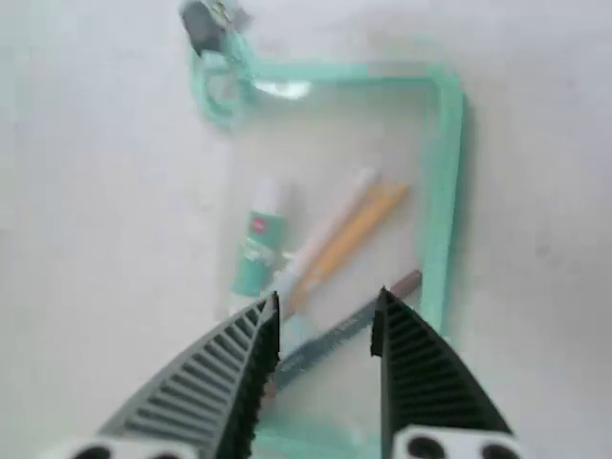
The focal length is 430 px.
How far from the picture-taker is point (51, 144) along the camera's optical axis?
341 mm

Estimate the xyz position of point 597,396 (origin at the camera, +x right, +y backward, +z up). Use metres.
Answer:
(0.132, -0.196, -0.076)

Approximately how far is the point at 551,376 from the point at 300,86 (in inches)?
8.06

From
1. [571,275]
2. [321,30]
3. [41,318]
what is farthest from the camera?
[41,318]

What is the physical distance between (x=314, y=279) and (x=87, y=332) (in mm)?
181

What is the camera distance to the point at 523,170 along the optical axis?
0.704 feet

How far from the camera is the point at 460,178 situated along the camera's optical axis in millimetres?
225

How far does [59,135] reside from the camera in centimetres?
33.8

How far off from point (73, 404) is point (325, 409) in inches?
7.75

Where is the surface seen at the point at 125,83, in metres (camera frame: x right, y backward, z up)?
(-0.134, -0.319, 0.107)

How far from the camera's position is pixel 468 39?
229 millimetres

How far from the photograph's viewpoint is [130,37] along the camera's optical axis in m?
0.320

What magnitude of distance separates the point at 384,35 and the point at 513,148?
0.315 feet

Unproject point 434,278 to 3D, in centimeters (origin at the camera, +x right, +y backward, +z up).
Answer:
(6.5, -22.3, -2.5)

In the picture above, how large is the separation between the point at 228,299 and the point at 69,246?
0.470ft

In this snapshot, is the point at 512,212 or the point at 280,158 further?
the point at 280,158

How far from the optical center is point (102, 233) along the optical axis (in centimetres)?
31.7

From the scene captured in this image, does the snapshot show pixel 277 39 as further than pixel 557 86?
Yes

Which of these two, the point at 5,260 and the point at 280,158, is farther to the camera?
the point at 5,260

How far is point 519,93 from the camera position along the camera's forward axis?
217 millimetres

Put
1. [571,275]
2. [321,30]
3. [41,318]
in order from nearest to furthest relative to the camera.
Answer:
[571,275] → [321,30] → [41,318]

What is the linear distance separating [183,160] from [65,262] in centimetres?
12.7

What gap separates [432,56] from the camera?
235mm
